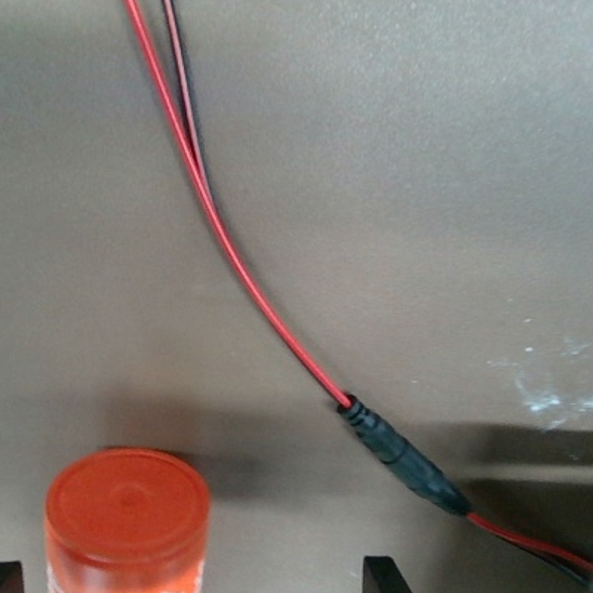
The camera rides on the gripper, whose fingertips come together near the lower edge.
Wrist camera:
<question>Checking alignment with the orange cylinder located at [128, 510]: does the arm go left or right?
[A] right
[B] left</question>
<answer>B</answer>
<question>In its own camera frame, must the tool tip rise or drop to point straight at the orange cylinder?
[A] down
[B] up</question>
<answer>B</answer>
